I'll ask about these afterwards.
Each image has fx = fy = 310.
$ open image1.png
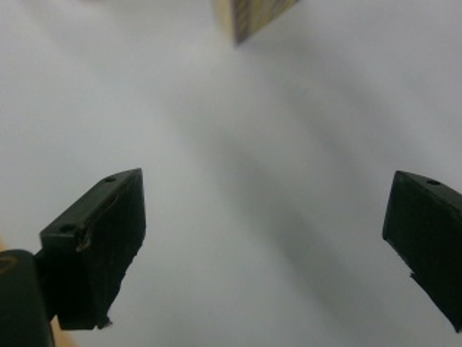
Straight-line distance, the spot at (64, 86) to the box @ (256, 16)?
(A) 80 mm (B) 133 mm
B
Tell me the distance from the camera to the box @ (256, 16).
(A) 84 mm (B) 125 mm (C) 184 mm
C
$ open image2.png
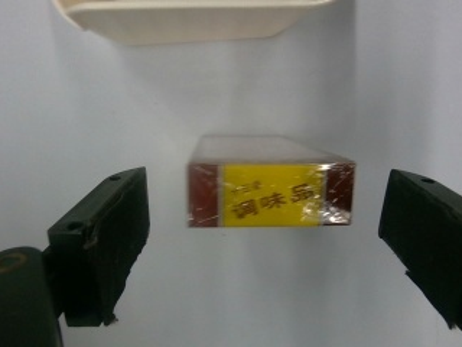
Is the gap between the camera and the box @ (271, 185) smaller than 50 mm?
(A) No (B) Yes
A
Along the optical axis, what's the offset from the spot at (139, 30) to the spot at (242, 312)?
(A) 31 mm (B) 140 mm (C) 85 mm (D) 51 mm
C
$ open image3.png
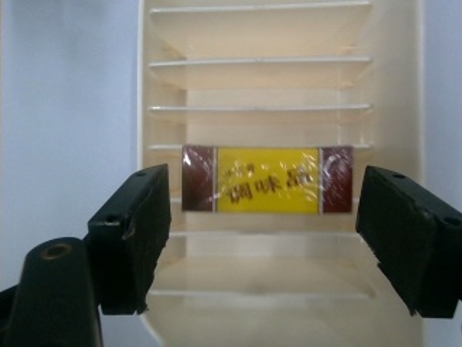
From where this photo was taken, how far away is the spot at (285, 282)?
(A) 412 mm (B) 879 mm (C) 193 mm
C
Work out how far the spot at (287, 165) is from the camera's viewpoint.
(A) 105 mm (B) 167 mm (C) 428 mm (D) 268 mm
A
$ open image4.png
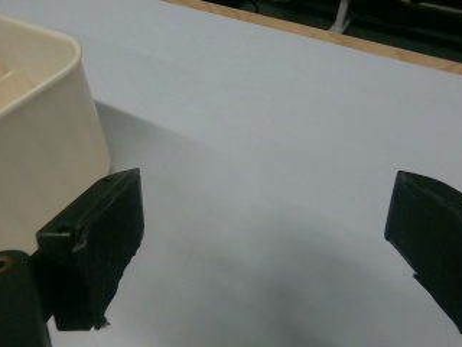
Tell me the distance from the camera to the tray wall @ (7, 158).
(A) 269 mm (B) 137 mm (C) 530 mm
B
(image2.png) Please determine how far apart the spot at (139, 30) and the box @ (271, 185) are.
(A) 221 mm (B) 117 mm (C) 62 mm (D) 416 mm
B
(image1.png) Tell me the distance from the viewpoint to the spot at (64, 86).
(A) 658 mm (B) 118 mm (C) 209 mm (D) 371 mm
C
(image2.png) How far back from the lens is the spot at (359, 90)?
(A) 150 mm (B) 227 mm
B
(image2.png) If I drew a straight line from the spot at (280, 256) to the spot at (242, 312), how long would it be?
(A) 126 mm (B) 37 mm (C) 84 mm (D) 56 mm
D
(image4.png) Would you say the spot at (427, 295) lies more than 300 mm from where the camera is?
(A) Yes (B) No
B
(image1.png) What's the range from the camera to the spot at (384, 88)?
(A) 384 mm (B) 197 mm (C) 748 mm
B
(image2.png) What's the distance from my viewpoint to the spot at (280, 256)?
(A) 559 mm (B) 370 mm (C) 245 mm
C
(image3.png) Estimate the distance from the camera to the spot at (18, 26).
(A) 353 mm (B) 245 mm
B
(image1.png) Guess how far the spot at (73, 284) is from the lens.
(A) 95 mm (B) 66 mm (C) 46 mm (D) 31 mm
B
